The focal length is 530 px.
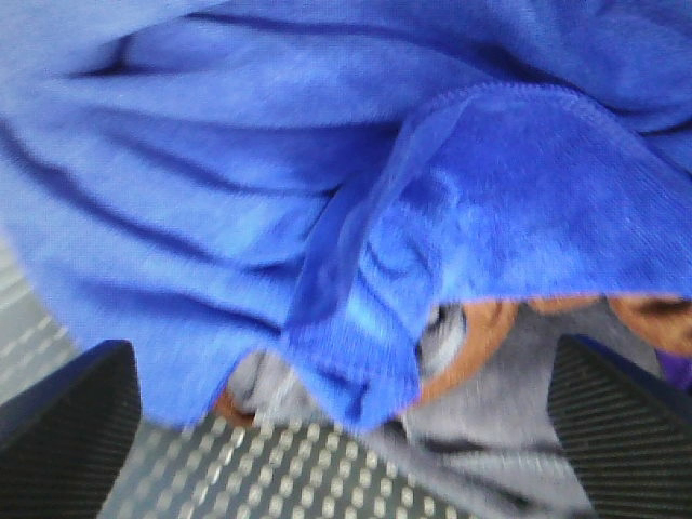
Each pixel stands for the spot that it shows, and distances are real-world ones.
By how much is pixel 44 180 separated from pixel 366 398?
0.150 m

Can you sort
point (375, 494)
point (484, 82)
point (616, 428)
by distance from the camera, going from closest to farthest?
point (616, 428)
point (484, 82)
point (375, 494)

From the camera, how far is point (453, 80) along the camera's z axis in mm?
172

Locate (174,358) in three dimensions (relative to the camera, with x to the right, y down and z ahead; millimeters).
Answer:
(-67, 48, 211)

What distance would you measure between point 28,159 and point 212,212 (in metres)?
0.074

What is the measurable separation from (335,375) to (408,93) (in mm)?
109

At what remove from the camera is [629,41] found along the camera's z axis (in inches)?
6.58

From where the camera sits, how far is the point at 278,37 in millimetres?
174

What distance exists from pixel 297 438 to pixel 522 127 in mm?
173

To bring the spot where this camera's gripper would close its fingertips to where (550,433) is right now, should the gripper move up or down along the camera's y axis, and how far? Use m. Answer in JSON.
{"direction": "down", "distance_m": 0.042}

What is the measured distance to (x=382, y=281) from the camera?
0.191 m

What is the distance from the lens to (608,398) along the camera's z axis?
99mm

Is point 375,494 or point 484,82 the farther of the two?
point 375,494

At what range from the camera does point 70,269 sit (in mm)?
212

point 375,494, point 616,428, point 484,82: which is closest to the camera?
point 616,428

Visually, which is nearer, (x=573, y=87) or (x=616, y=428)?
(x=616, y=428)

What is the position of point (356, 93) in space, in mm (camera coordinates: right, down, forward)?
(4, -47, 175)

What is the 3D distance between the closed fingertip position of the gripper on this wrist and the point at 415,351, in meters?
0.090

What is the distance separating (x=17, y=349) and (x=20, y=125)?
0.377 ft

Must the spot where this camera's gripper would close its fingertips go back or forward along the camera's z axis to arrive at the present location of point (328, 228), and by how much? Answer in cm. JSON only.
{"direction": "forward", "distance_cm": 7.5}

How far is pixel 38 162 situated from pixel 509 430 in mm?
209

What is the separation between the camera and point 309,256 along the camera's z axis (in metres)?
0.200

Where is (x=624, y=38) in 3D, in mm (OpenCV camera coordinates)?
(87, -61, 167)

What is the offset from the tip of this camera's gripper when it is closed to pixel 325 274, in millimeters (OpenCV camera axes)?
(-6, -18, 65)

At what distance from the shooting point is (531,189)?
0.186 metres

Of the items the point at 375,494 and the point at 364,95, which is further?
the point at 375,494

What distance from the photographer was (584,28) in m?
0.168
